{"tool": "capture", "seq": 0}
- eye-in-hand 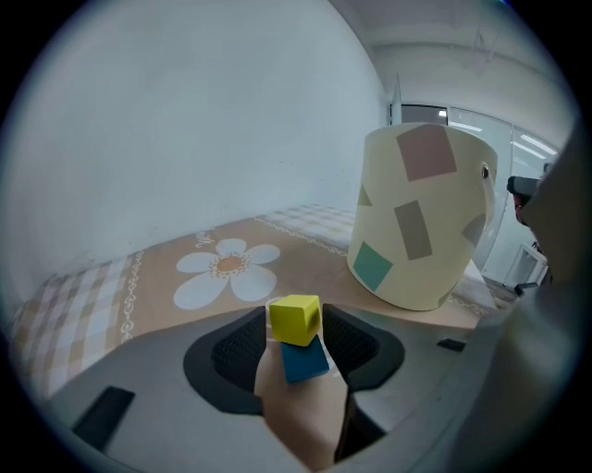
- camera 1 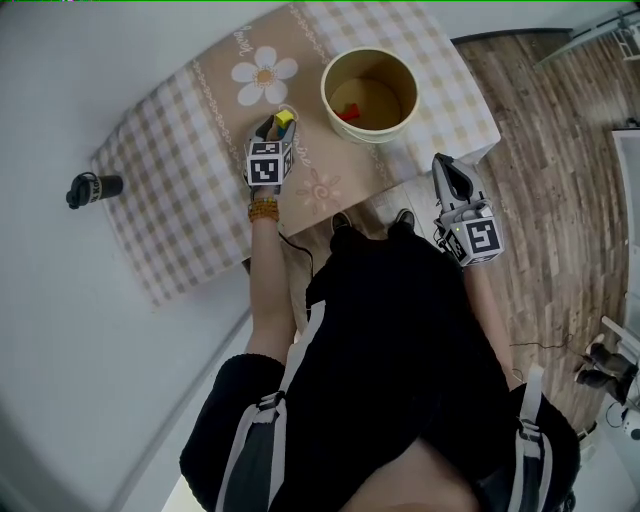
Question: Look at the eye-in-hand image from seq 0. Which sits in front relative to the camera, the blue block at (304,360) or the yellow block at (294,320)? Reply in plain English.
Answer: Looks like the blue block.

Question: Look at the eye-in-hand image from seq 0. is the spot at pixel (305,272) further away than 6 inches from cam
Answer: yes

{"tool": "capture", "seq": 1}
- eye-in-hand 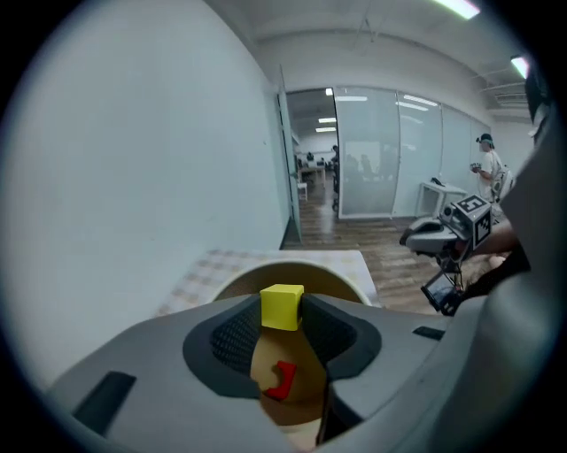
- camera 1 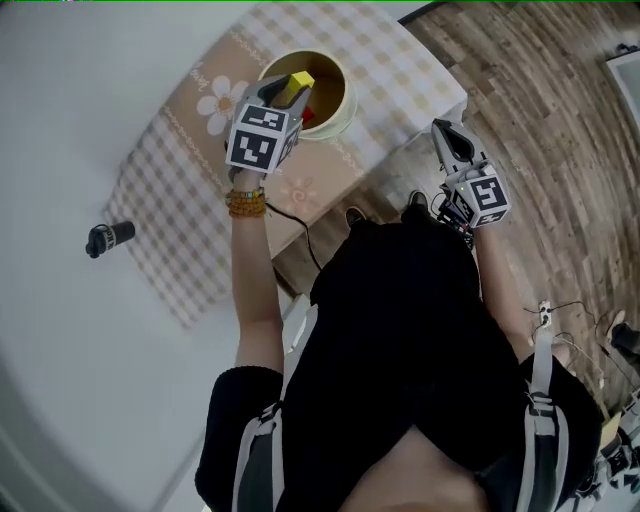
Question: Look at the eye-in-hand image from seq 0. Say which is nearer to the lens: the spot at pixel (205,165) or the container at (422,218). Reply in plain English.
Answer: That would be the container at (422,218).

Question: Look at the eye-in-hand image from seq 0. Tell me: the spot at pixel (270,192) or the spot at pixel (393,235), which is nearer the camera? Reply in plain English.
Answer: I'd say the spot at pixel (393,235).

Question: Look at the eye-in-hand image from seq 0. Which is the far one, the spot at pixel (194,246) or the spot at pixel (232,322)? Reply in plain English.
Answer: The spot at pixel (194,246) is farther.

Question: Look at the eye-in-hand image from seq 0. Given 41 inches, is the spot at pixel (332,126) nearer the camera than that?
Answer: yes

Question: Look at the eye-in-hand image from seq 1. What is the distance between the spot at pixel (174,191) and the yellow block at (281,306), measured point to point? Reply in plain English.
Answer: Looks like 20.4 inches.

